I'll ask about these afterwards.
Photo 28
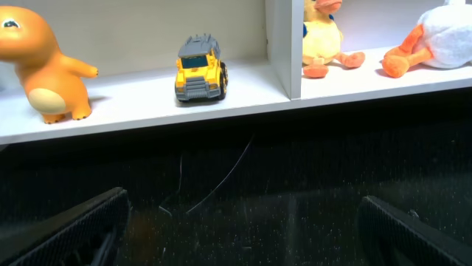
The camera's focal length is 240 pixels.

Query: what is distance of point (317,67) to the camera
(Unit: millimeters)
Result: 326 millimeters.
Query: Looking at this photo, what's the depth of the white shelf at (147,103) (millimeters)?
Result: 332 millimeters.
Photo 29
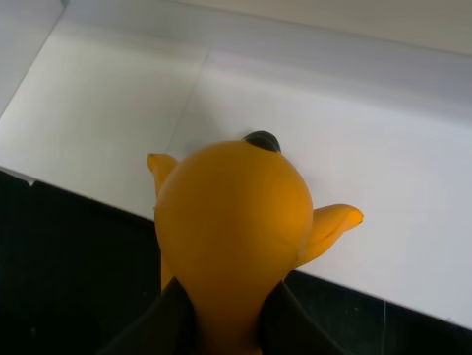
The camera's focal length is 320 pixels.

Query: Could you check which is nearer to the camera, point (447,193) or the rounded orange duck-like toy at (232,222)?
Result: The rounded orange duck-like toy at (232,222).
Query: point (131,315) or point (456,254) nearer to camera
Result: Point (456,254).
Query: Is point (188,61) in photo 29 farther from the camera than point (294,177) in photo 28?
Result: No.
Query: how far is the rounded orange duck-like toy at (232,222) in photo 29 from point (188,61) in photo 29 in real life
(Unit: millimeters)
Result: 227 millimeters.
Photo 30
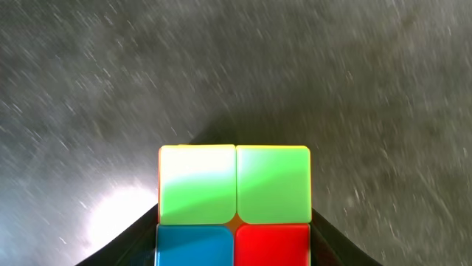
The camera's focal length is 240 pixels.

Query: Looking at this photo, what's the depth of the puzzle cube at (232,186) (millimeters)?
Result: 82 millimeters.
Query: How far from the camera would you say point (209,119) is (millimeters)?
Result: 132 millimeters.
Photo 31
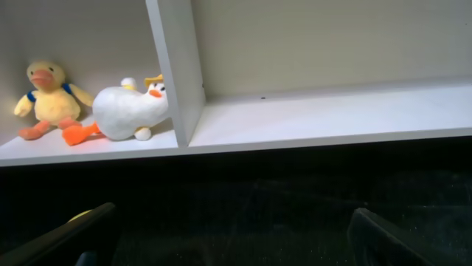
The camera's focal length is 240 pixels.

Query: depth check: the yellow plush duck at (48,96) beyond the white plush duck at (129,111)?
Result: Yes.
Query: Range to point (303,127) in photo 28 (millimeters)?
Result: 400 millimeters.
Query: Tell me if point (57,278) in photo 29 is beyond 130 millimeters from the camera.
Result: Yes.
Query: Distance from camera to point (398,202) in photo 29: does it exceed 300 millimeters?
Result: No.
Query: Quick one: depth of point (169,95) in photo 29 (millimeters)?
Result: 261 millimeters.
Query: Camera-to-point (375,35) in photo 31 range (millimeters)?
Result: 429 millimeters.
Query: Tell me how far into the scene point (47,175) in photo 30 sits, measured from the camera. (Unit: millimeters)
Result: 125 millimeters.
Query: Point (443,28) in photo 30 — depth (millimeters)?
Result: 145 millimeters.
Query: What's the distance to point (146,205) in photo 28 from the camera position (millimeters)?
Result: 305 millimeters.
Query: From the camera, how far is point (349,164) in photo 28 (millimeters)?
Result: 316 millimeters.
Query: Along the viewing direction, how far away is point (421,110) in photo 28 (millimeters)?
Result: 396 millimeters.
